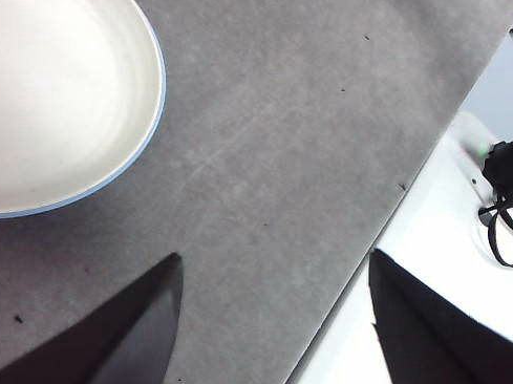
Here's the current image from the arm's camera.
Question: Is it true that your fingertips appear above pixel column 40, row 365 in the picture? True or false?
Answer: True

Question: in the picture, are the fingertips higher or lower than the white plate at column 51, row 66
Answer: Lower

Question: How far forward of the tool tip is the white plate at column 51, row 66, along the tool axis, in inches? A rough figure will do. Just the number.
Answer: 8

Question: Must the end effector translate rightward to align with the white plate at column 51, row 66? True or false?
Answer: False

